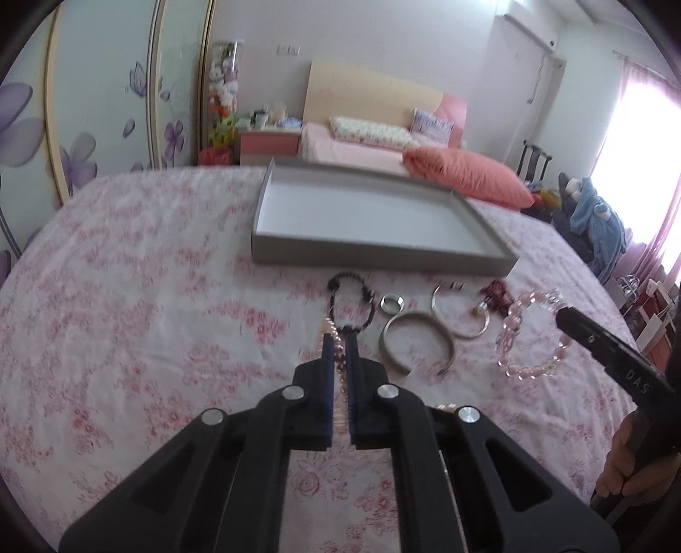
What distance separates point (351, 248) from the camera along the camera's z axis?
243 mm

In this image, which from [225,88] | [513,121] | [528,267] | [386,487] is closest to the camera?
[386,487]

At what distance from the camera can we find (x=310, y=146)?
4.865 feet

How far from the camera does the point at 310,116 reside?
5.999ft

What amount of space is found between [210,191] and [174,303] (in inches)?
8.22

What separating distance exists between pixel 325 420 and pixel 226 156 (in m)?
2.021

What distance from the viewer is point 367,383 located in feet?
0.260

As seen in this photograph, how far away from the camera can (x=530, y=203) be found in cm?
121.2

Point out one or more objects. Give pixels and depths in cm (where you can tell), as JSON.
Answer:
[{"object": "grey tray", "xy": [375, 255], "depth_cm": 25.4}, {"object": "floral bedspread", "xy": [149, 298], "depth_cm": 18.7}, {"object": "silver bangle", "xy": [415, 336]}]

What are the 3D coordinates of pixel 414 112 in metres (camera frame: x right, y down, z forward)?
(0.652, -1.441, 1.881)

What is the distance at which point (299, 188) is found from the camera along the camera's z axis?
373mm

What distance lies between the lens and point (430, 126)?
6.202 ft

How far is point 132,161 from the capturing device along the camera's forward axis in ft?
2.965

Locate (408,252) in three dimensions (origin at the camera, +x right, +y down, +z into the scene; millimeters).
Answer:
(69, -25, 256)

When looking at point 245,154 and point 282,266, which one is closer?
point 282,266

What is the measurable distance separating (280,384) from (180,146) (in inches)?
76.45

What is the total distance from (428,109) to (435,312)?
236.4cm

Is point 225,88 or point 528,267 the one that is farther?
point 225,88
